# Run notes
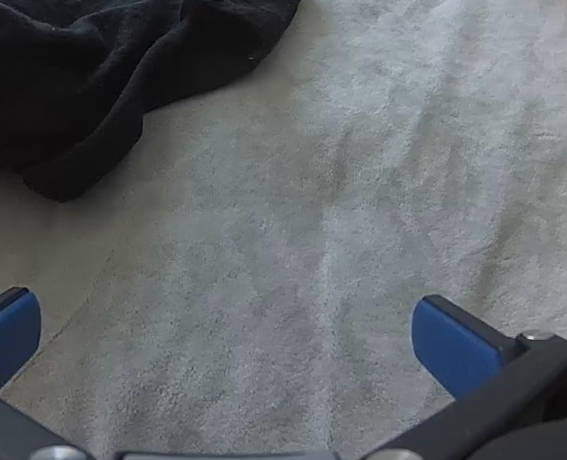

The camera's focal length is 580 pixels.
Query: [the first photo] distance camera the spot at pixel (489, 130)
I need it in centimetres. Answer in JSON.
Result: {"value_cm": 23.3}
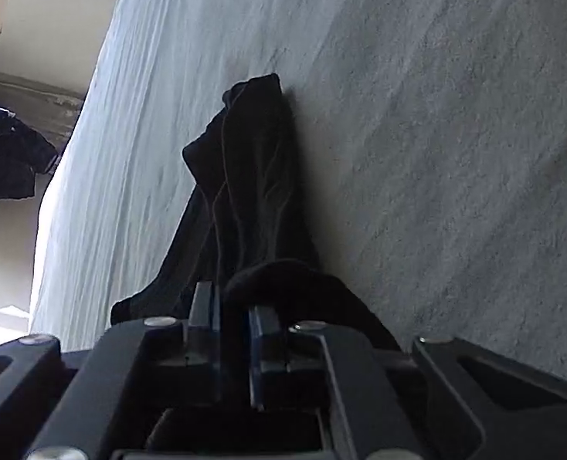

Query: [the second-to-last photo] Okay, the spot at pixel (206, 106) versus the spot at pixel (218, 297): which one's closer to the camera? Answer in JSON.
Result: {"value": "spot at pixel (218, 297)"}
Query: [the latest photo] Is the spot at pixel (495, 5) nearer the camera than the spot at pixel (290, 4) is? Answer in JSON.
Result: {"value": true}
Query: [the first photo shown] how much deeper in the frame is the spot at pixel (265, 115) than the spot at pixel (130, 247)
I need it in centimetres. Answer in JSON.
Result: {"value_cm": 3.4}
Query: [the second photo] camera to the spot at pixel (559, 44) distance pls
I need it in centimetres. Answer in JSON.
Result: {"value_cm": 13.2}
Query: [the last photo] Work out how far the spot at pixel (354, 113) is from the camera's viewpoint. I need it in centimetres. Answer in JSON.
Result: {"value_cm": 22.1}
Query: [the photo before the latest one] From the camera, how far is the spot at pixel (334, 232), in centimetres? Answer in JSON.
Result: {"value_cm": 20.8}
